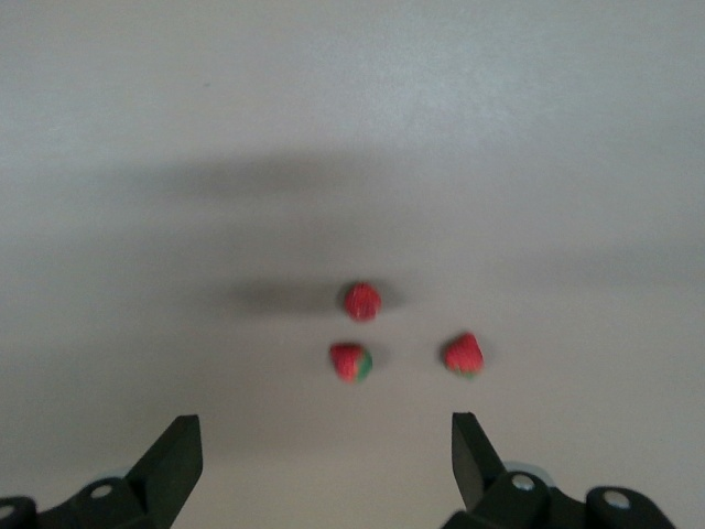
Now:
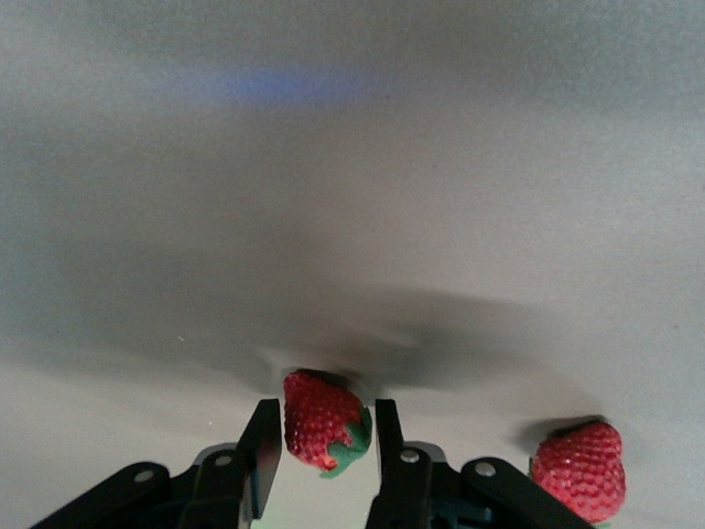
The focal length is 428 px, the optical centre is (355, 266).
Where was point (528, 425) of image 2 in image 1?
[441, 348]
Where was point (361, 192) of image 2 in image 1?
[345, 255]
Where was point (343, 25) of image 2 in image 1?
[331, 208]
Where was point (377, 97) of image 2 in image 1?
[344, 224]
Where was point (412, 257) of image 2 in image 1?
[368, 275]
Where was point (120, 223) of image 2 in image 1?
[259, 289]
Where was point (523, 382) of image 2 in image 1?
[428, 323]
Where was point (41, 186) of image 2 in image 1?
[229, 281]
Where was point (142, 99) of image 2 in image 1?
[272, 240]
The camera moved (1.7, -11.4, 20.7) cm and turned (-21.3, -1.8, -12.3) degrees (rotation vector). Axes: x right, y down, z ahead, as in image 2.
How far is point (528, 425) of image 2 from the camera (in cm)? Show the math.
Same point in image 1: (441, 348)
Lens distortion: small
With the camera's turn undone = (441, 348) rotated by (21.3, 1.8, 12.3) degrees = (452, 206)
Disparity in y = 206 - 425 = -219 px
Pixels from centre = 206 - 266 = -60 px
Depth = (focal length * move down - pixels from centre * move ahead) / disparity = (428 * (-11.4) - (-60) * 20.7) / (-219) = (-4879.2 - (-1242)) / (-219) = -3637.2 / (-219) = 16.6 cm
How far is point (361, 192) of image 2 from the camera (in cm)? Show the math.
Same point in image 1: (345, 255)
Lens distortion: small
With the camera's turn undone = (345, 255) rotated by (21.3, 1.8, 12.3) degrees = (379, 87)
Disparity in y = 87 - 192 = -105 px
Pixels from centre = 87 - 266 = -179 px
Depth = (focal length * move down - pixels from centre * move ahead) / disparity = (428 * (-11.4) - (-179) * 20.7) / (-105) = (-4879.2 - (-3705.3)) / (-105) = -1173.9 / (-105) = 11.2 cm
